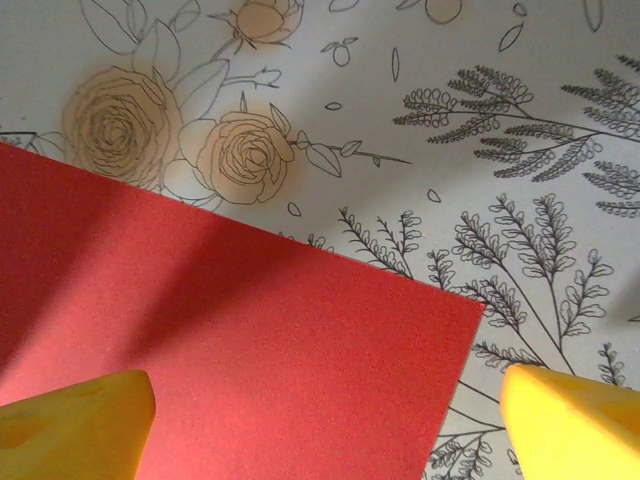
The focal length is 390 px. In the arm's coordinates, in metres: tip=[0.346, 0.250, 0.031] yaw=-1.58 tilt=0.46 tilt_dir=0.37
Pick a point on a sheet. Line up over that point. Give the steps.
Sheet: at (260, 350)
Going straight down, the gripper lands at: (337, 365)
Error right in the picture ≈ -0.022 m
Error up in the picture ≈ 0.004 m
Picture right, in the arm's axes = (cos(yaw), sin(yaw)) = (cos(-1.58), sin(-1.58)) = (-0.009, -1.000)
Picture up, in the arm's axes = (-sin(yaw), cos(yaw)) = (1.000, -0.009)
Move = error right · picture right + error up · picture up = -0.022 · (-0.009, -1.000) + 0.004 · (1.000, -0.009) = (0.004, 0.022) m
New position = tip + move = (0.346, 0.250) + (0.004, 0.022) = (0.350, 0.272) m
Length of the move = √(0.004² + 0.022²) = 0.022 m
Already lined up (within 0.02 m)? 0.022 ≥ 0.02, so no
